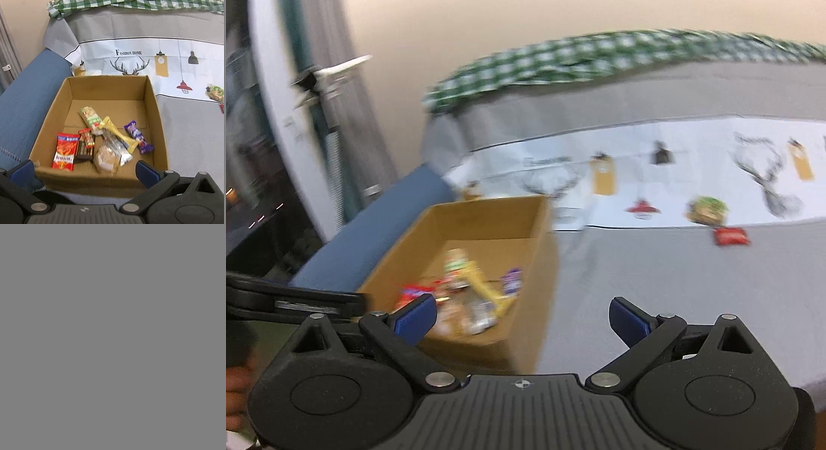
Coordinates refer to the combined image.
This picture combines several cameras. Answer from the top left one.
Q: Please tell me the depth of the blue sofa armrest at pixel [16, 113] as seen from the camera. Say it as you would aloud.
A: three hundred fifty-five millimetres
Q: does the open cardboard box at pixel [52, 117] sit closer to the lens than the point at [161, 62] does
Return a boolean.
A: true
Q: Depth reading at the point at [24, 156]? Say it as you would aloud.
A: three hundred three millimetres
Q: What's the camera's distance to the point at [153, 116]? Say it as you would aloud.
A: four hundred ten millimetres
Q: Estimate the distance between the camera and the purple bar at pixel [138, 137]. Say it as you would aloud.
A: four hundred seventeen millimetres
